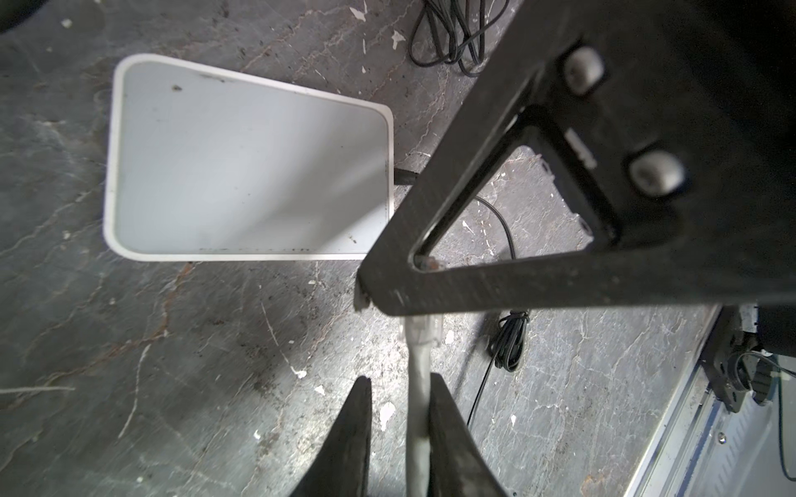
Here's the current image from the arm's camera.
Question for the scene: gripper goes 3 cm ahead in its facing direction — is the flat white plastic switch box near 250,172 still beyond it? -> yes
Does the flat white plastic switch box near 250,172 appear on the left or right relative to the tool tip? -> Left.
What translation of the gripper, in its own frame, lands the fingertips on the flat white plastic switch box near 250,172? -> Left by 5.6 cm; up by 5.9 cm; forward by 4.8 cm.
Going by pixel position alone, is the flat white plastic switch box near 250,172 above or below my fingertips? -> Above.
